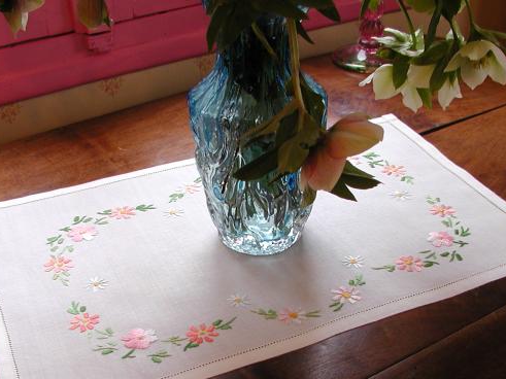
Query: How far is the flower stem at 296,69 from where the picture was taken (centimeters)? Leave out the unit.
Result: 77.8
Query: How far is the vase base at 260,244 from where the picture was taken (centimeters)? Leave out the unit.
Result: 99.6
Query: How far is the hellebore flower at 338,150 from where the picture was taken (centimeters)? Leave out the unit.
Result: 74.5
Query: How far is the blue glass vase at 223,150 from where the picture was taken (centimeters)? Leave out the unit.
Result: 93.4
